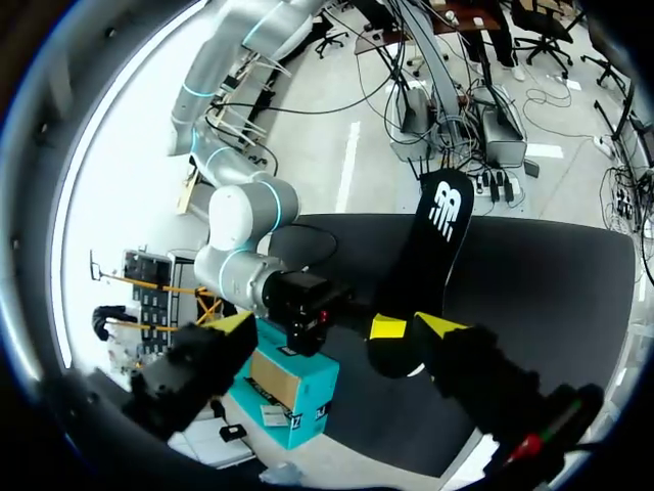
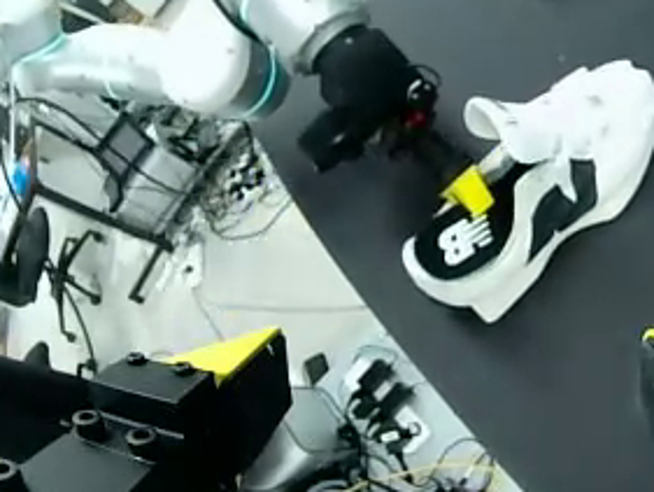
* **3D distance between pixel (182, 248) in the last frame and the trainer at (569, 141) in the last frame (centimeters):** 200
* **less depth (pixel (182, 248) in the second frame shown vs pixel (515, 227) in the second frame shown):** pixel (515, 227) in the second frame shown
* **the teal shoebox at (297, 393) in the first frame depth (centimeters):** 39
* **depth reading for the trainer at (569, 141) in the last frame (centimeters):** 36
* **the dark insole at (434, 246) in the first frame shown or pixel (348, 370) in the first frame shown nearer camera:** dark insole at (434, 246) in the first frame shown
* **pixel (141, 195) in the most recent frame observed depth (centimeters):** 200
